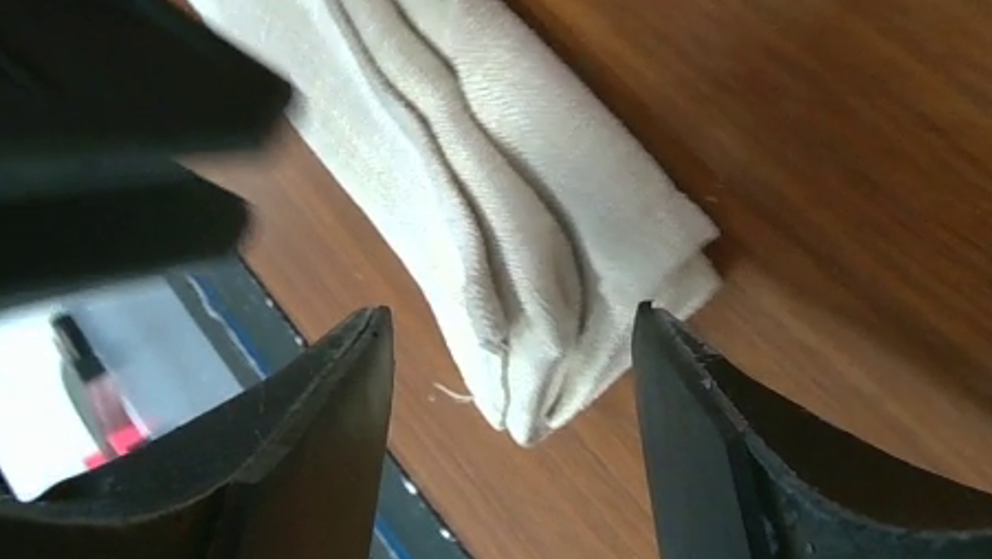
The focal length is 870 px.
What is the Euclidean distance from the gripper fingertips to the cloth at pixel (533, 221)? 25 mm
